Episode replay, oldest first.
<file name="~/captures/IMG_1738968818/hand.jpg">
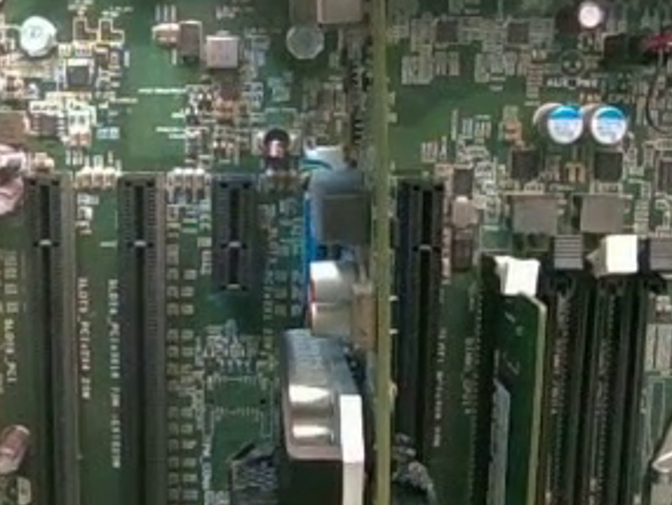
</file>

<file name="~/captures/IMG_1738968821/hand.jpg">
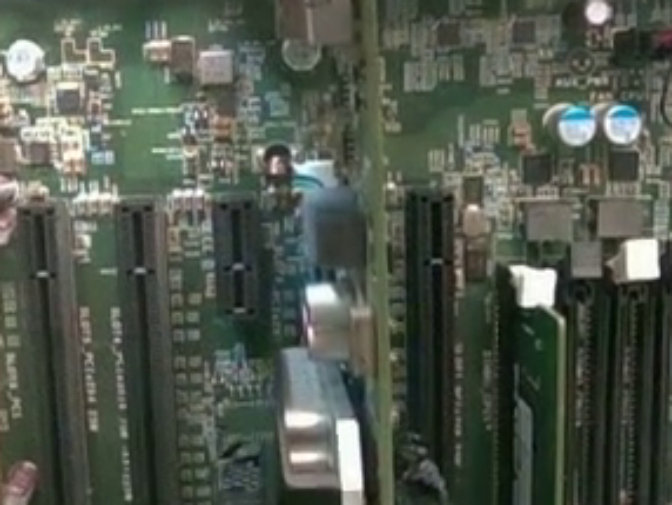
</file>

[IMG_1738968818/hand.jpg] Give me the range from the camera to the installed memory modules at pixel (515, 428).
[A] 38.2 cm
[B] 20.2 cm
B

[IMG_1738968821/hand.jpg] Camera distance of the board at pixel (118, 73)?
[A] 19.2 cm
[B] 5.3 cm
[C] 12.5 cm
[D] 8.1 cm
A

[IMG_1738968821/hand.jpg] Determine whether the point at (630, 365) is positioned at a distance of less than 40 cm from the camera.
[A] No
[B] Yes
B

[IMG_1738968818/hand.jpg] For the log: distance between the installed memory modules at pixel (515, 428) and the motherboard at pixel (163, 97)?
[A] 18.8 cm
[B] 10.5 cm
B

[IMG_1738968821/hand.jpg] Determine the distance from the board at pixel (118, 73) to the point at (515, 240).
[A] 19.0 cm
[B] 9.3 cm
B

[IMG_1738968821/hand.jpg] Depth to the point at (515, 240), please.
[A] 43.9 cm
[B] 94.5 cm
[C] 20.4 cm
C

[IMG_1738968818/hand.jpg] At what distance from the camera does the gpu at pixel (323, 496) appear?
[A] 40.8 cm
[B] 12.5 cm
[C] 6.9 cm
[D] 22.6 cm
B

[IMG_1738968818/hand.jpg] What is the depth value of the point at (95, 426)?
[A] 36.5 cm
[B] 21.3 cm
B

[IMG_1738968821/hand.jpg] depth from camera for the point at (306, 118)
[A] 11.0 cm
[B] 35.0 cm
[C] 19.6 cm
C

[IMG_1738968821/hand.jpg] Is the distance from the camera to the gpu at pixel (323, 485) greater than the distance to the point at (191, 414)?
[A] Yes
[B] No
B

